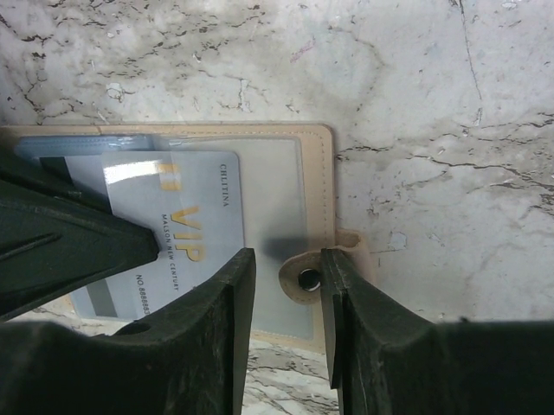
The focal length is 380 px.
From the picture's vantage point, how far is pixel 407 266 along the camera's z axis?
144mm

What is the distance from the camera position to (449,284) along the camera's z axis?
0.460 feet

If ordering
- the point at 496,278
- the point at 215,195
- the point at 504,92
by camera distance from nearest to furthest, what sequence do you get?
the point at 504,92 < the point at 496,278 < the point at 215,195

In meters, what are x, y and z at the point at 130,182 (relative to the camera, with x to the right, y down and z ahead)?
(-0.062, -0.010, 0.163)

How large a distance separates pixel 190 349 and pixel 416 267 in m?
0.104

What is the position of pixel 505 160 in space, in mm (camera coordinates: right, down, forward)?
(75, -15, 117)

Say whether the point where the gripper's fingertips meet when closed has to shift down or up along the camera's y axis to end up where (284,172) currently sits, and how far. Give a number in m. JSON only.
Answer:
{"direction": "up", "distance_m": 0.033}

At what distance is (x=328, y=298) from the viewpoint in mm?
126

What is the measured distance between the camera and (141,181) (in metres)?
0.162

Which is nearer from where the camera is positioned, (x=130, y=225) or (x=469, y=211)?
(x=469, y=211)

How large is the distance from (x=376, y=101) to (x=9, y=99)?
16.9 cm

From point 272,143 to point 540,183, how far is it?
94mm

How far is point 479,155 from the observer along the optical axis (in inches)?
4.69

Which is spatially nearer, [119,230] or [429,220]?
[429,220]

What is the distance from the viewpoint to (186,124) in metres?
0.154

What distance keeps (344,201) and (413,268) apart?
0.038 metres

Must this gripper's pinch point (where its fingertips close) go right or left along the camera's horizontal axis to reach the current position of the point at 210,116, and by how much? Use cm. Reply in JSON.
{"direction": "left", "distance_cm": 3.0}

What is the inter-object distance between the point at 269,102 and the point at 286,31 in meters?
0.025

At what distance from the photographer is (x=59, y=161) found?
170mm

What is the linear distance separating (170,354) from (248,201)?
0.102 m

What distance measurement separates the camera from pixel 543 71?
10.4 cm

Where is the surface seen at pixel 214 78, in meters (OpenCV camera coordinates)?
(-0.023, -0.048, 0.142)

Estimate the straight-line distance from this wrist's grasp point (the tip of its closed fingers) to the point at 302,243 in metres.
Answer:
0.008

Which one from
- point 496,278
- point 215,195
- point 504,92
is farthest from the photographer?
point 215,195

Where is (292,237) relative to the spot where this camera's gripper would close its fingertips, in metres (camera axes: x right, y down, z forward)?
(0.002, -0.007, 0.004)

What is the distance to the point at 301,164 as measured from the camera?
0.142 metres

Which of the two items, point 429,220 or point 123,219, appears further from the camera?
point 123,219
